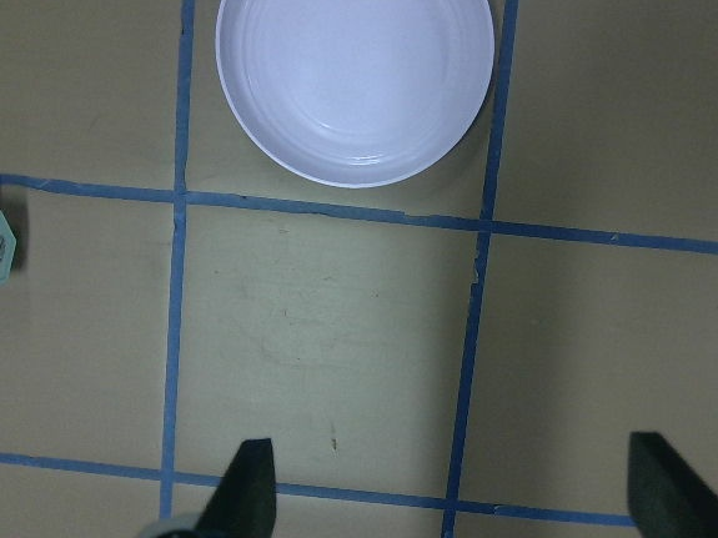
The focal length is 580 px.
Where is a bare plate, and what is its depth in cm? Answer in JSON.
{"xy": [357, 58], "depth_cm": 44.0}
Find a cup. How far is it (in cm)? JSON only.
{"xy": [6, 250], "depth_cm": 45.5}
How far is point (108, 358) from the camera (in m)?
0.480
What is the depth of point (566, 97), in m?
0.445
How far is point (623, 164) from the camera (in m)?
0.452
